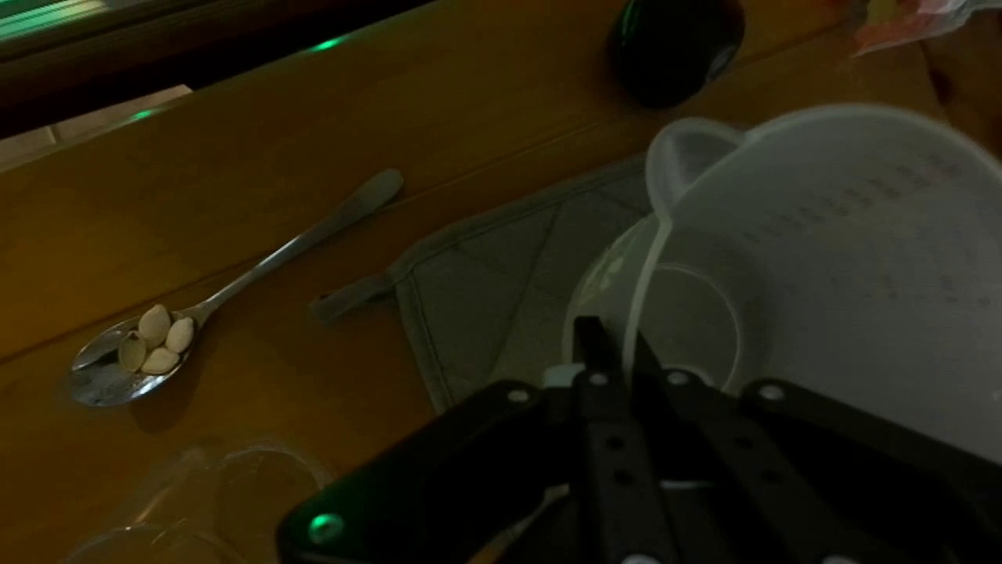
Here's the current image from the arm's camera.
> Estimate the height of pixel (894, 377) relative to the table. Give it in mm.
105
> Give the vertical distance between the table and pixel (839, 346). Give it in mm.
87
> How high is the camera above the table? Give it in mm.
286
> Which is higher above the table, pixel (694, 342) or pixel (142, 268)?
pixel (694, 342)
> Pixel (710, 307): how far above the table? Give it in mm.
40
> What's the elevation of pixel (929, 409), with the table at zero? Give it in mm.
115
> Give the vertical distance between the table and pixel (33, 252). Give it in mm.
0
